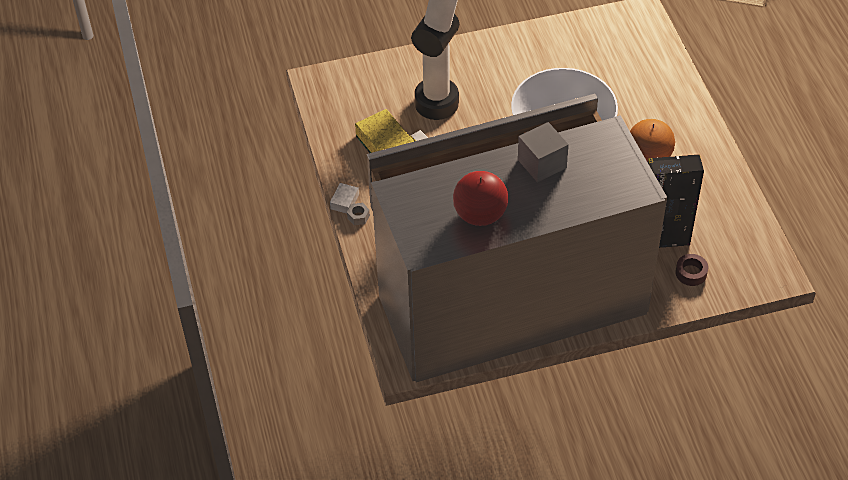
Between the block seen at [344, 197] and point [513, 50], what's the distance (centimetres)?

46 cm

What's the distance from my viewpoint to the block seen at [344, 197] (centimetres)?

255 cm

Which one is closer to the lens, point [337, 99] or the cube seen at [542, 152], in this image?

The cube seen at [542, 152]

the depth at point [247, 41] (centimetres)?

400 cm

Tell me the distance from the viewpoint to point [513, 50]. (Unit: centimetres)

278 cm

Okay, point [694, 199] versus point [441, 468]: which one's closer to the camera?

Point [694, 199]

